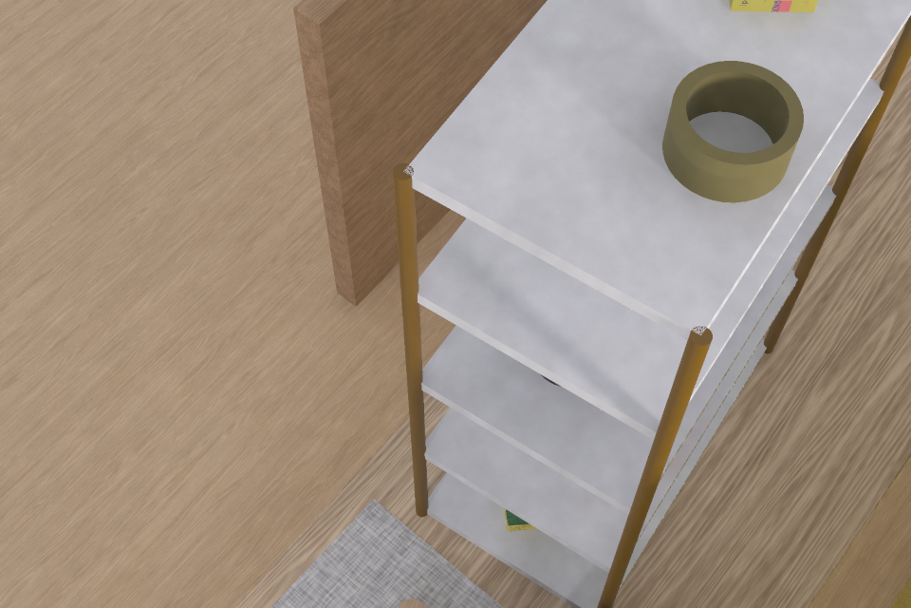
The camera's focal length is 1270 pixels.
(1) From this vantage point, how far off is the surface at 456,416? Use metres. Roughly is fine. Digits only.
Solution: 1.4
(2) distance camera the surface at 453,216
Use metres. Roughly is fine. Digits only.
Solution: 2.9
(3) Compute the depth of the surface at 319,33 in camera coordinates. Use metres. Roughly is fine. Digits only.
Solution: 2.0
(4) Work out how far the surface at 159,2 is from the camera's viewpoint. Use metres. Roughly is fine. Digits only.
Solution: 3.2
